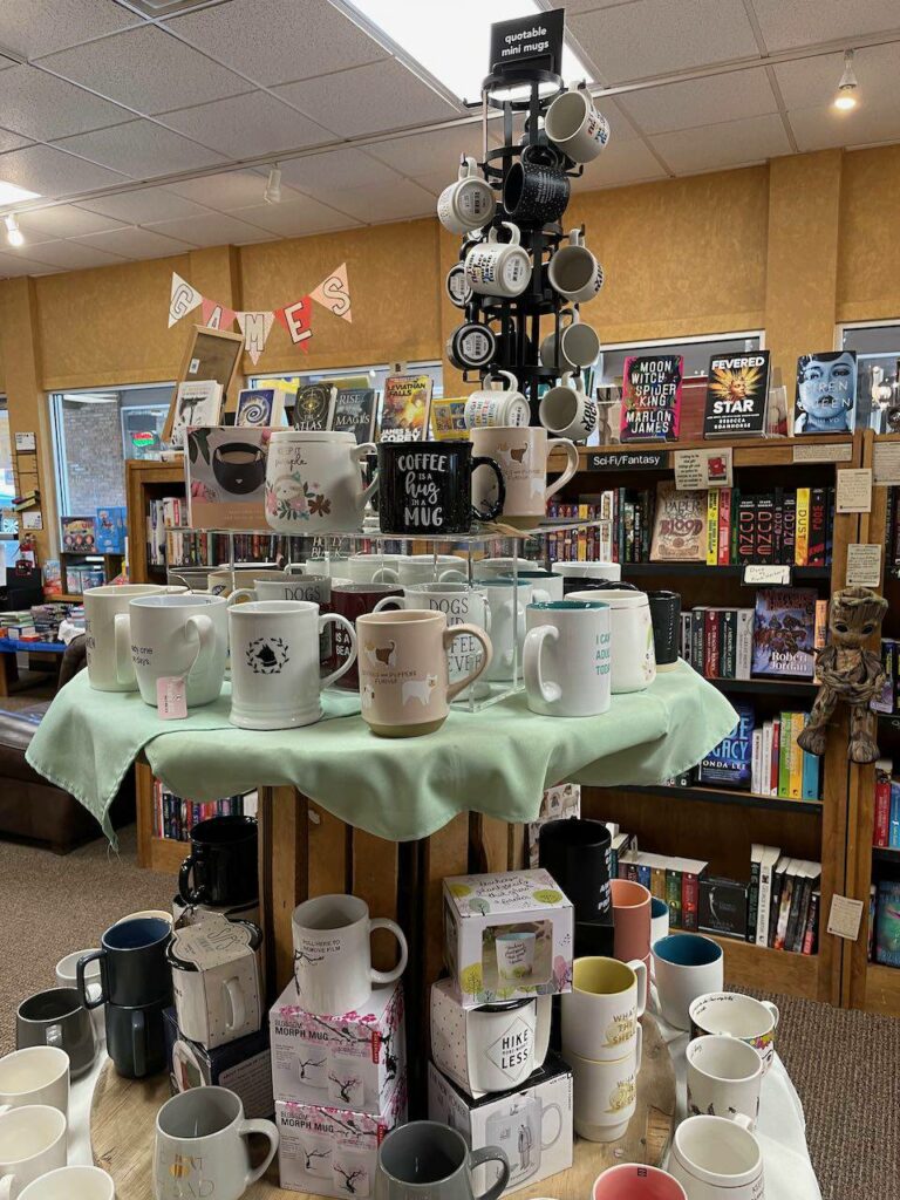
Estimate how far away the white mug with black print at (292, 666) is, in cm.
96.6
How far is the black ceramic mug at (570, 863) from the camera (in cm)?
131.6
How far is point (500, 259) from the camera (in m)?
1.44
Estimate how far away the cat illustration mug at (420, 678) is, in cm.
92.4
